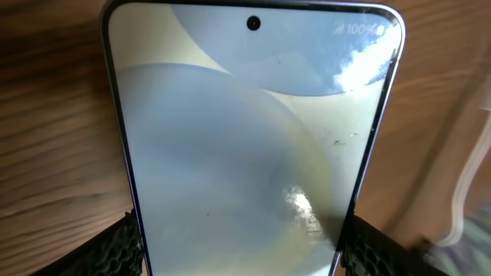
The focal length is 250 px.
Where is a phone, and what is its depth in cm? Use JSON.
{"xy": [251, 80], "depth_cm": 6.6}
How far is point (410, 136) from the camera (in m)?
0.29
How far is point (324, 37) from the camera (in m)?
0.06
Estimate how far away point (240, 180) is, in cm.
7.8
